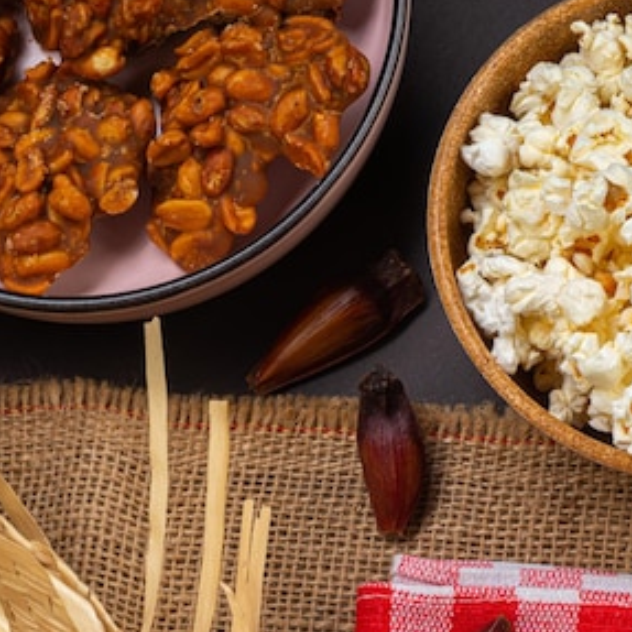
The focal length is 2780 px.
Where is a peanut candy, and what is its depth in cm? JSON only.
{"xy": [243, 126], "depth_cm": 73.8}
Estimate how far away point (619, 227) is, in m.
0.725
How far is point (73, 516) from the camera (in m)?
0.791
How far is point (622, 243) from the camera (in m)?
0.728
